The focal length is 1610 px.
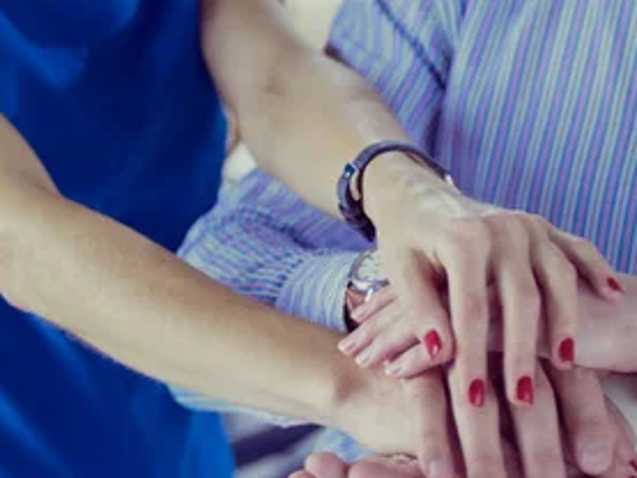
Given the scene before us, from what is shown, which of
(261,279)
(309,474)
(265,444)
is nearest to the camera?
(309,474)

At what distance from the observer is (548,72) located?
130 centimetres

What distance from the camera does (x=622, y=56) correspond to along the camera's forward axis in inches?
50.8

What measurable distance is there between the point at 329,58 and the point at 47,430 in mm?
382

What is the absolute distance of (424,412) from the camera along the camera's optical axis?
1027mm

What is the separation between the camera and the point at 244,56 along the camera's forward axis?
1.32 meters

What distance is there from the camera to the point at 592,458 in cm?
101

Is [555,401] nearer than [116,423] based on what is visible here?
Yes

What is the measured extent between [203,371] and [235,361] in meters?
0.02

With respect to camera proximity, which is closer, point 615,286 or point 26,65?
point 615,286

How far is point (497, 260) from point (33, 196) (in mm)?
311

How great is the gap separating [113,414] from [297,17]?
1.34 m

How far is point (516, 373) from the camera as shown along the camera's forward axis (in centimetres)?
102

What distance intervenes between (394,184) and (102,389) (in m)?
0.34

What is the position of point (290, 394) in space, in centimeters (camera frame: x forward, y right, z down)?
(106, -2, 10)

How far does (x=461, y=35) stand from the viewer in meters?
1.32

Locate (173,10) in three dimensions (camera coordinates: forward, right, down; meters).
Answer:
(1.36, -0.12, -0.19)

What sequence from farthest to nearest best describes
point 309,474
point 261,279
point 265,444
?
point 265,444
point 261,279
point 309,474

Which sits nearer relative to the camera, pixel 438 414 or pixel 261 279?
pixel 438 414

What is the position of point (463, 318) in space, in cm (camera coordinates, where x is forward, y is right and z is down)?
(102, 9, 5)

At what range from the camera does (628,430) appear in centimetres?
108

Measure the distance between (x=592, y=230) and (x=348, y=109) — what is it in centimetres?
23

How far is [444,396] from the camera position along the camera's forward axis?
1.05m
